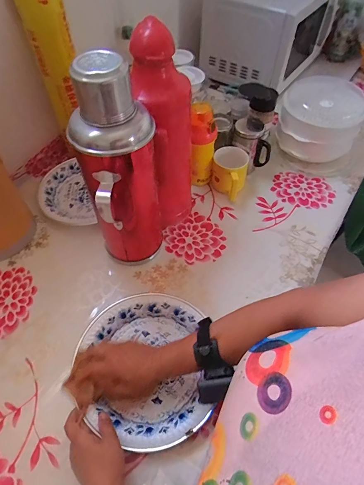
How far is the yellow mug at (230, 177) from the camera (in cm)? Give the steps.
Endpoints: (239, 148), (231, 201)
Real size ≈ 13.7 cm
Apparent size = √((239 − 231)² + (201 − 148)²) = 54 px
Focal length ≈ 310 px
Depth = focal length × real size ÷ apparent size = 310 × 13.7 ÷ 54 = 78.6 cm
